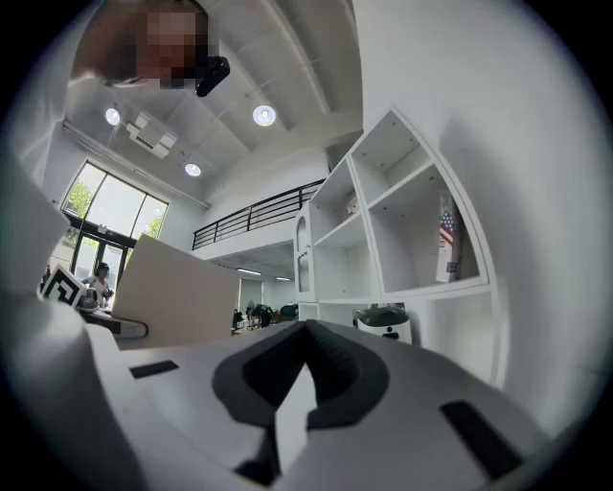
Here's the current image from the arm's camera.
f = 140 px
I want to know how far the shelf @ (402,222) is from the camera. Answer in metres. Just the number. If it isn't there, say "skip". 0.557
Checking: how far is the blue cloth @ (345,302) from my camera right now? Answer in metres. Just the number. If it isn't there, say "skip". skip
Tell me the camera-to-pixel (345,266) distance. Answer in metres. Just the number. 0.889
